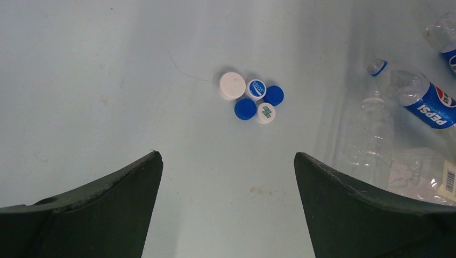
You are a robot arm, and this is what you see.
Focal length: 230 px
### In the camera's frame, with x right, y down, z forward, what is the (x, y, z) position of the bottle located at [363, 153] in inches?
[8.9, 1.6, 15.3]

